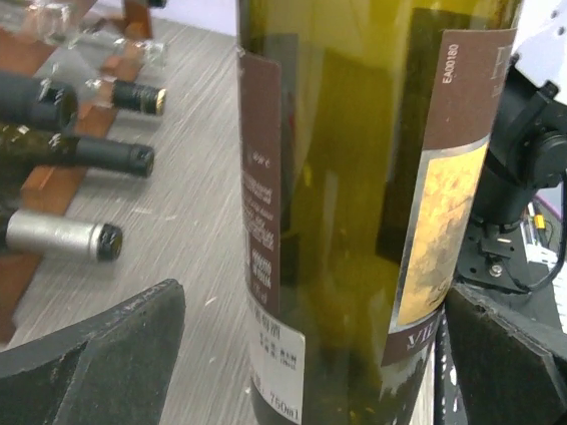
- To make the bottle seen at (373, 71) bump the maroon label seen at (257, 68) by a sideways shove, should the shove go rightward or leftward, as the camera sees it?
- leftward
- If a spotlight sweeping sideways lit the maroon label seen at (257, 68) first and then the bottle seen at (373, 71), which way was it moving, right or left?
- right
